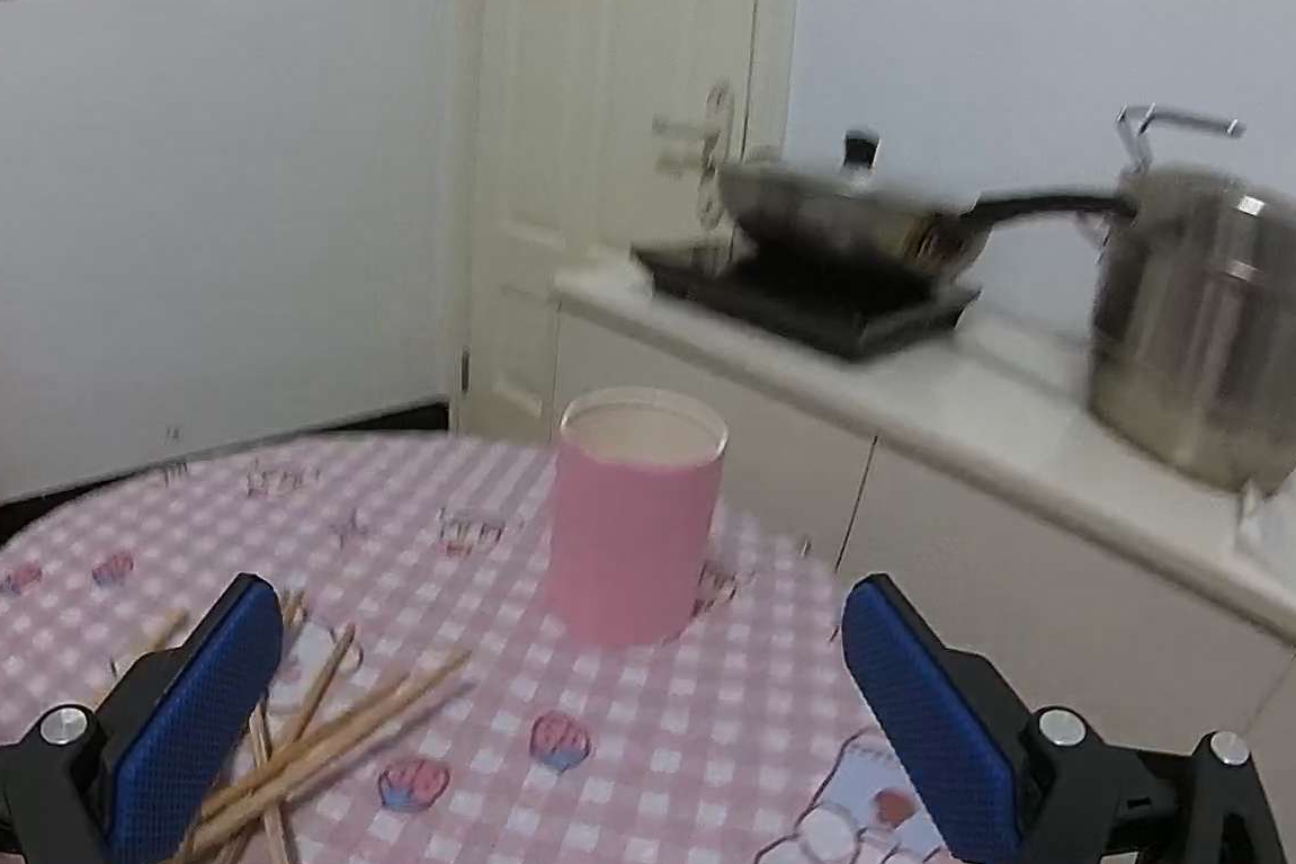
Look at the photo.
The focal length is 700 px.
The pink cup near 636,526 vs the pan near 845,211, which is nearer the lens? Answer: pink cup
Edge to edge, how wide is the pink cup near 636,526, in cm? Roughly is fine. Digits only. Answer: 8
Depth to the chopsticks near 327,735, please. In cm, please. Roughly is fine. Digits only. Answer: 25
